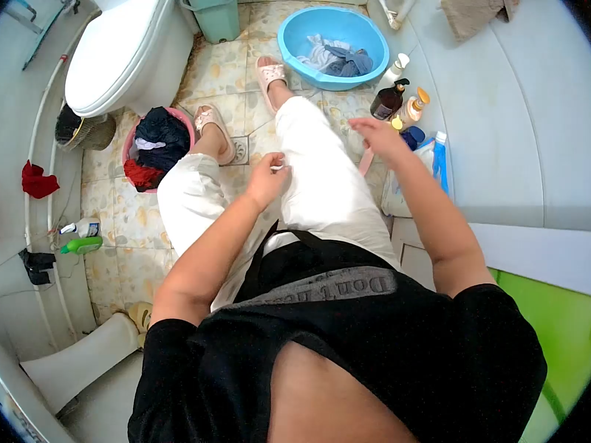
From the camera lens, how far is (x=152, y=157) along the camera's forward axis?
1.971 ft

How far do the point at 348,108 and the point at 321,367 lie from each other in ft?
2.773

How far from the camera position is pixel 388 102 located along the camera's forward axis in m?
0.645

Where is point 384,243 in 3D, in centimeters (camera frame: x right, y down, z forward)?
(16.9, 4.3, 40.9)

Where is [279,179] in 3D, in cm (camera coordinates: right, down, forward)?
(-2.8, -7.5, 39.7)

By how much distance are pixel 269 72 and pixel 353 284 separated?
0.727 metres

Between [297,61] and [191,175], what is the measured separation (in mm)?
498

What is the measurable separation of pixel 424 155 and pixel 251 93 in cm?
65.9

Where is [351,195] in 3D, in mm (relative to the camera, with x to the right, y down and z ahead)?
(101, -47, 399)

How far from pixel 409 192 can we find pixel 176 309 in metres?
0.382

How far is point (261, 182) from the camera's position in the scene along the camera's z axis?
0.382 metres

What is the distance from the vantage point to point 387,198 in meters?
0.748

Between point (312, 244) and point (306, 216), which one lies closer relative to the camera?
point (312, 244)

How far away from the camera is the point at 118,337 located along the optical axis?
536 mm

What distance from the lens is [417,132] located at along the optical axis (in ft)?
1.948

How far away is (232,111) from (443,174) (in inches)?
29.08

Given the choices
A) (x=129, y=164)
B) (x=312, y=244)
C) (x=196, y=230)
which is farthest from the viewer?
(x=129, y=164)

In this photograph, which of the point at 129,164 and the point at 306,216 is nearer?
the point at 306,216

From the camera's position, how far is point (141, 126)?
0.587m

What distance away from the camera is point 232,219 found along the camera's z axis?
33.1 cm

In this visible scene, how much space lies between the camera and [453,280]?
0.796 feet

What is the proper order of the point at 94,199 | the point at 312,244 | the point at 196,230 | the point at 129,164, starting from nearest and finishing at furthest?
the point at 312,244 → the point at 196,230 → the point at 129,164 → the point at 94,199
